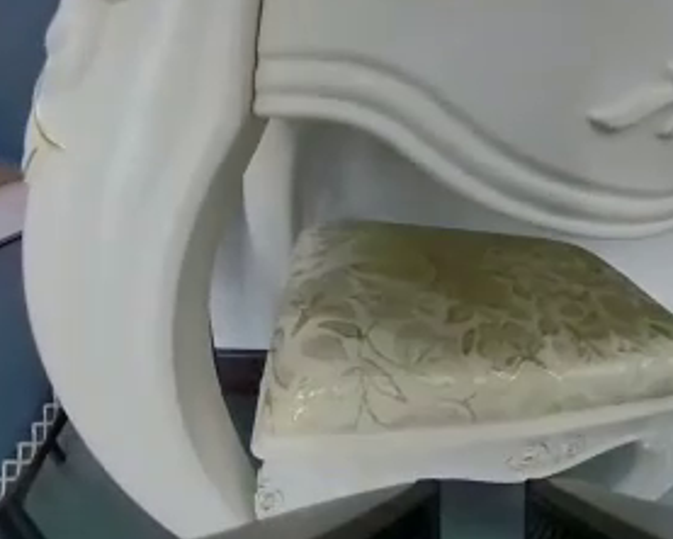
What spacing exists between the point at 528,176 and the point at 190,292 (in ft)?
0.389

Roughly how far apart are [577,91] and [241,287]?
512 mm

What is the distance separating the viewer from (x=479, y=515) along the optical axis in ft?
1.511

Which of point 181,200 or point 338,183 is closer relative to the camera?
point 181,200

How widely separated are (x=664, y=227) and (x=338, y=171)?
457 mm

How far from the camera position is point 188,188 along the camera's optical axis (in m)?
0.118

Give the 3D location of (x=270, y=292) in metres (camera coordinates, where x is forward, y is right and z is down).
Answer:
(0.513, -0.087, 0.030)

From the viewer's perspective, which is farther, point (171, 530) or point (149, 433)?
point (171, 530)

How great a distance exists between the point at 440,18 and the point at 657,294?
2.792 ft

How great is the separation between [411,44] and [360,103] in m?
0.022

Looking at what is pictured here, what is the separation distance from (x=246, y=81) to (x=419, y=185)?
0.448 m

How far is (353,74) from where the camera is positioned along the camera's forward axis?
0.341 ft

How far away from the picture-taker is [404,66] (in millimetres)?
98

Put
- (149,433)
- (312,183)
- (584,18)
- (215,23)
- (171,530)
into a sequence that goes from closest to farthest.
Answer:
(584,18) → (215,23) → (149,433) → (171,530) → (312,183)

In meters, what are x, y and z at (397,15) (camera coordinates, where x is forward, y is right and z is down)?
(0.094, 0.012, -0.071)

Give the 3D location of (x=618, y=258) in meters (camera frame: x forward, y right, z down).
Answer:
(0.576, 0.541, -0.036)

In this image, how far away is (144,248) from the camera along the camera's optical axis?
120 mm

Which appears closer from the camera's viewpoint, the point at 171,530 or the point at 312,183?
the point at 171,530

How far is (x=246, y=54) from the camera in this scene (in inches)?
4.35

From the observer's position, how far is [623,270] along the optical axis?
0.587 metres

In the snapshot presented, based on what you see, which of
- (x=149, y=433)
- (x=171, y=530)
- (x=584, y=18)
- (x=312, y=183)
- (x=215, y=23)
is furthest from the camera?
(x=312, y=183)

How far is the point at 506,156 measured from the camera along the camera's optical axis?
0.320 feet

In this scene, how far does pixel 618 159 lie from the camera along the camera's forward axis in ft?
0.301
